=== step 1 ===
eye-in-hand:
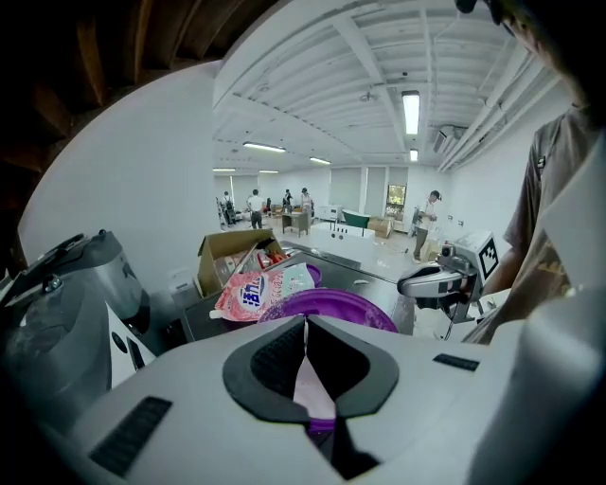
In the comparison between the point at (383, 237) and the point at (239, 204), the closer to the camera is the point at (383, 237).
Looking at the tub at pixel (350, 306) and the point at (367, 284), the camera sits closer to the tub at pixel (350, 306).
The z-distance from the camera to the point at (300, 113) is 6.7 feet.
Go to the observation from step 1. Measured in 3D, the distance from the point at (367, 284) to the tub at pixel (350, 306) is 1.0 feet.
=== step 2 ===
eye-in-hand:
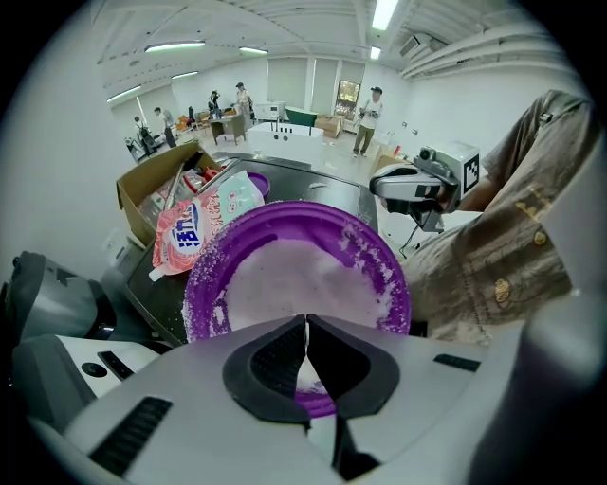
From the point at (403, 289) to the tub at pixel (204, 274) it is 0.5 feet.
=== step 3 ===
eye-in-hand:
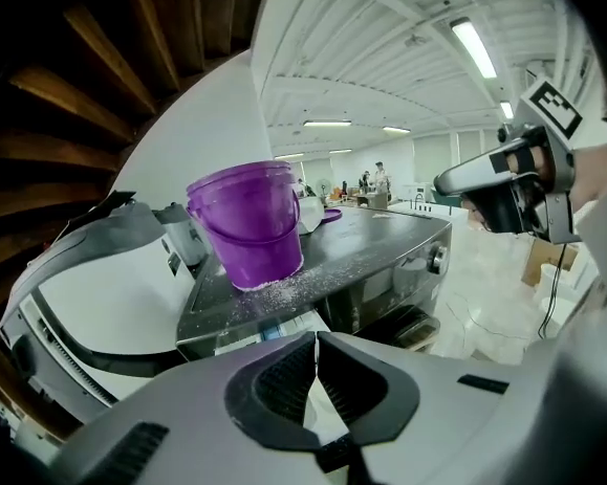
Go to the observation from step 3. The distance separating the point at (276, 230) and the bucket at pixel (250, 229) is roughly 0.1 feet.
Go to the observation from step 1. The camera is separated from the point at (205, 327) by 1.0 feet.
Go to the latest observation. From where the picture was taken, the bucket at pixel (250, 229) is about 0.6 feet away.
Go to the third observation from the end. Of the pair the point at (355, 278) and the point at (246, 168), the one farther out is the point at (246, 168).
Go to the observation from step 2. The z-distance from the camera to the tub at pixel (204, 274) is 0.3 feet.
